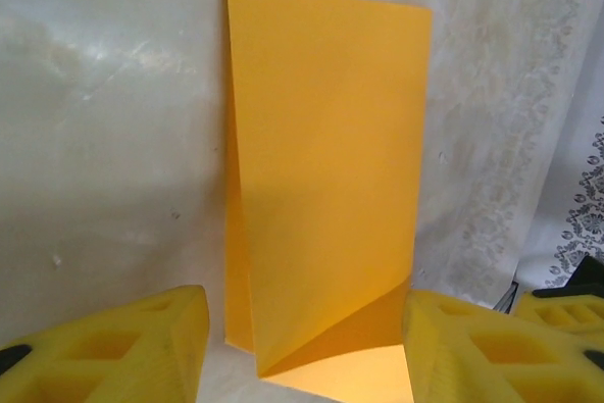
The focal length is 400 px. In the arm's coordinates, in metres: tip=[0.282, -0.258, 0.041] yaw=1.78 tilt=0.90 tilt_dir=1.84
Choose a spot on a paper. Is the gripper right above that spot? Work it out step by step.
Paper: pixel (328, 71)
Where the gripper would land: (251, 276)
Offset right in the picture ≈ 0.036 m
Offset up in the picture ≈ 0.046 m
Picture right, in the arm's axes = (cos(yaw), sin(yaw)) = (cos(1.78), sin(1.78)) = (-0.208, 0.978)
Picture up, in the arm's axes = (-sin(yaw), cos(yaw)) = (-0.978, -0.208)
Move = offset right × picture right + offset up × picture up = 0.036 × (-0.208, 0.978) + 0.046 × (-0.978, -0.208) = (-0.052, 0.026) m
New position = tip + move = (0.282, -0.258) + (-0.052, 0.026) = (0.230, -0.232) m
Distance to move = √((-0.052)² + 0.026²) = 0.058 m
Lined up (within 0.02 m)? 0.058 ≥ 0.02, so no
